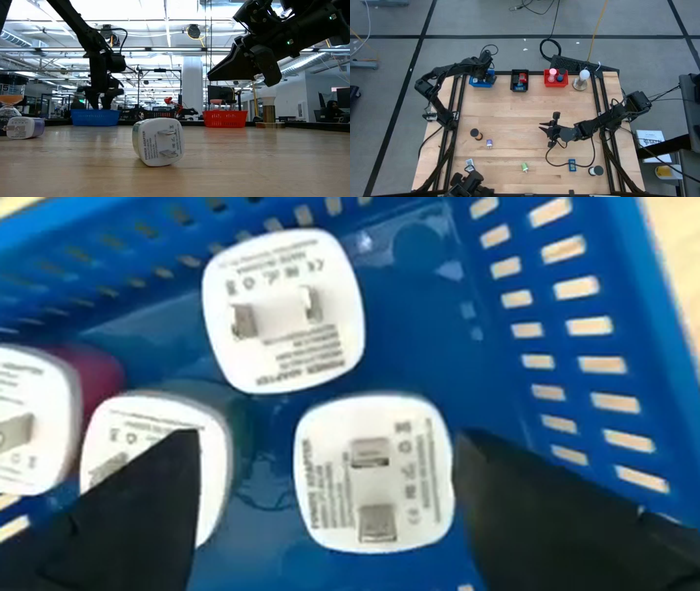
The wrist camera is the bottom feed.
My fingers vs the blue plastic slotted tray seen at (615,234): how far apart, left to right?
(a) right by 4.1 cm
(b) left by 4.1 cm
(a)
